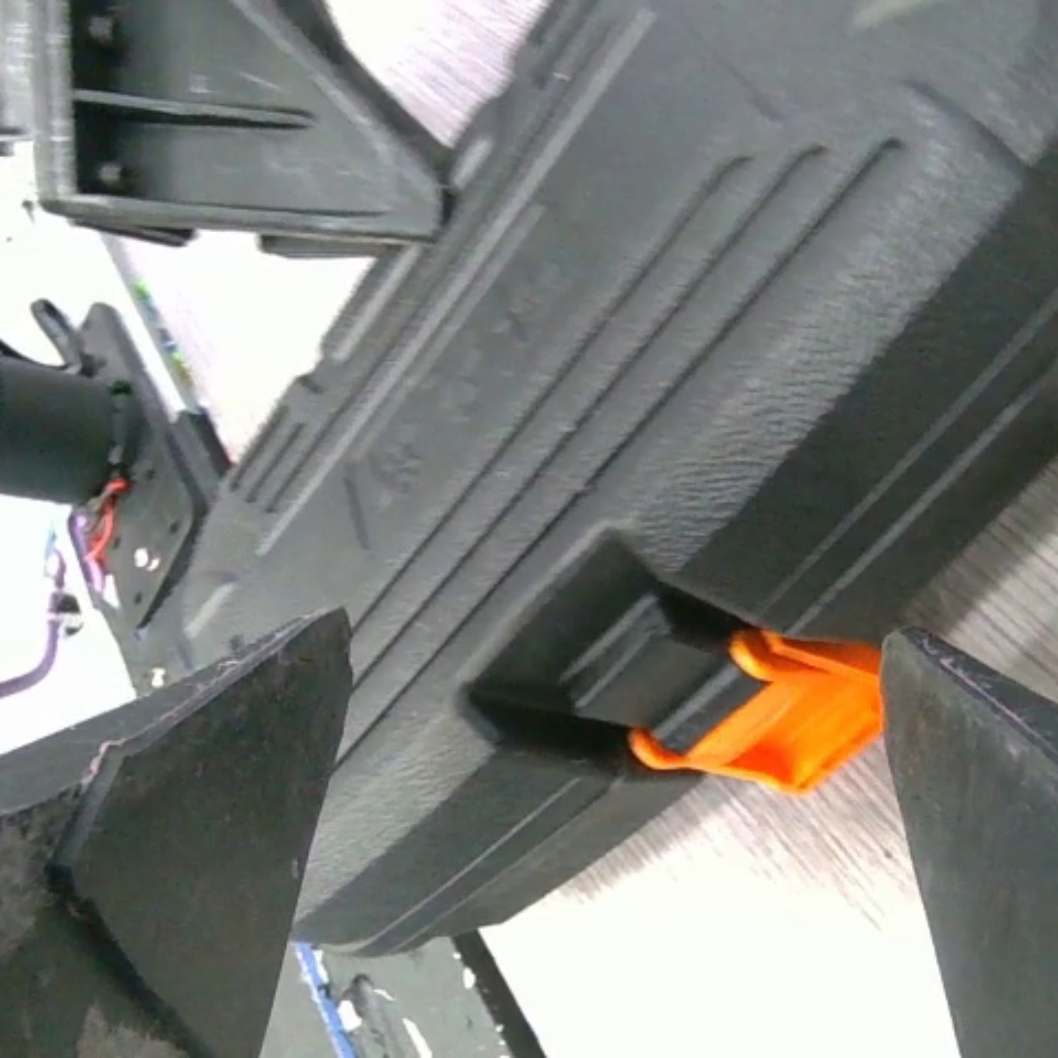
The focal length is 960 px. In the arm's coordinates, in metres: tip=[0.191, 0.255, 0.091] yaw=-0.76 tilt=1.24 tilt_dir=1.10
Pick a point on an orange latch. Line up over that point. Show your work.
Orange latch: at (770, 715)
Going straight down, the gripper lands at: (654, 647)
Gap right in the image ≈ 0.003 m
Gap up in the image ≈ -0.010 m
Image right, in the arm's axes = (cos(yaw), sin(yaw)) = (cos(-0.76), sin(-0.76)) = (0.725, -0.689)
Image up, in the arm's axes = (-sin(yaw), cos(yaw)) = (0.689, 0.725)
Move = gap right × image right + gap up × image up = 0.003 × (0.725, -0.689) + (-0.010) × (0.689, 0.725) = (-0.005, -0.009) m
New position = tip + move = (0.191, 0.255) + (-0.005, -0.009) = (0.186, 0.246) m
Length of the move = √((-0.005)² + (-0.009)²) = 0.010 m
Lined up to begin with (within 0.02 m)? 0.010 < 0.02, so yes
